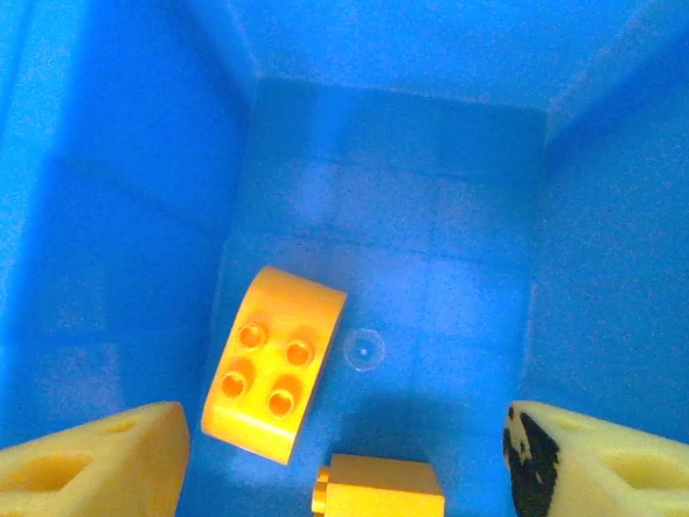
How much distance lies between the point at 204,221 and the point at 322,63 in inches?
3.08

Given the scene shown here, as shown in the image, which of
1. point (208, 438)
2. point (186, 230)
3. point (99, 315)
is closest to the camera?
point (99, 315)

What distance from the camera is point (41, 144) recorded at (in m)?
0.084

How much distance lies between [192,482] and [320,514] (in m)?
0.057

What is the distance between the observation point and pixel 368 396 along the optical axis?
182 mm

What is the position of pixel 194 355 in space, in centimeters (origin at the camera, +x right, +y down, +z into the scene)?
(-5.6, 3.6, 17.1)

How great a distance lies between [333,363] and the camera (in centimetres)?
18.4

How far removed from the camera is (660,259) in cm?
10.9

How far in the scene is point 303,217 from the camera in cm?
19.1

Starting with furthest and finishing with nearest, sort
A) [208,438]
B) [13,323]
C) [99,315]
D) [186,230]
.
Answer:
[208,438] → [186,230] → [99,315] → [13,323]

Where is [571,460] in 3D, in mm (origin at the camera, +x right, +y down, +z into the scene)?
(34, 30, 68)

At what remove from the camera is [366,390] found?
183 mm

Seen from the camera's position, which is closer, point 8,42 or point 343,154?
point 8,42

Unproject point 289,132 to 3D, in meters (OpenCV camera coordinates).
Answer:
(-0.024, -0.054, 0.194)

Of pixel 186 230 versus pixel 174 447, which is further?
pixel 186 230

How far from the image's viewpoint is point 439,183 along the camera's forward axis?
0.625ft

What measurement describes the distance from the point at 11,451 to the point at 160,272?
72mm

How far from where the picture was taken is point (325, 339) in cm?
14.9

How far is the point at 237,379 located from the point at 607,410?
10.7 cm

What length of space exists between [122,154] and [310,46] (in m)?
0.093

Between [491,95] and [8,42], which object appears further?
[491,95]

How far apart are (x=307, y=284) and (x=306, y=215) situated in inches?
1.59

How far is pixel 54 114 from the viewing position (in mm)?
85
